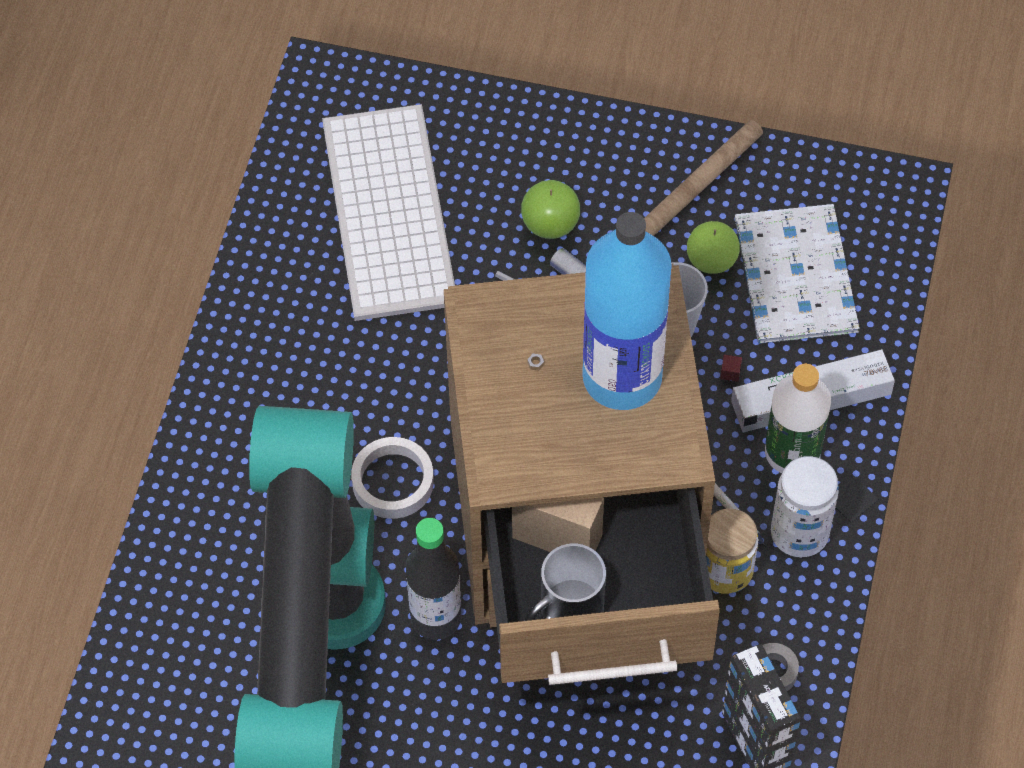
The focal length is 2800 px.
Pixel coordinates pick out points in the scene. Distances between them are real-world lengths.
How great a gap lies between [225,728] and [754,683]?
24.36 inches

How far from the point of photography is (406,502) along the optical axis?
3332 millimetres

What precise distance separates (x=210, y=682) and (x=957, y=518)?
4.856ft

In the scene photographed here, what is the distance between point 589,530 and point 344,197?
0.698m

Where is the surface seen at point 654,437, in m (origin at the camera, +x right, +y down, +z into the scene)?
(0.155, 0.058, 3.051)

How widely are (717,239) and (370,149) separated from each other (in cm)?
46.7

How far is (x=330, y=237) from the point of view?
3.541 meters

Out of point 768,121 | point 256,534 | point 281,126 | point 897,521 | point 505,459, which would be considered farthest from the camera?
point 768,121

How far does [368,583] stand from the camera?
326.9cm

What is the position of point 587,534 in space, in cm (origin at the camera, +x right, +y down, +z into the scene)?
(8.3, 16.5, 306.8)

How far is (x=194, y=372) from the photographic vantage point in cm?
344.8

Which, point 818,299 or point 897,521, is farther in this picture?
point 897,521

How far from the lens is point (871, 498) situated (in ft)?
11.008

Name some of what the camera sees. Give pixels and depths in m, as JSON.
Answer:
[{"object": "jar", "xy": [804, 506], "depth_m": 3.204}]

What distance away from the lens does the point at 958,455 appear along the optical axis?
435.2 centimetres

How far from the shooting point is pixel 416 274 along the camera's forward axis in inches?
137.69

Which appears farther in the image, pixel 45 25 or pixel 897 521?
pixel 45 25

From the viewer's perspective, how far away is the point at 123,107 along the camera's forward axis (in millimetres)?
4678
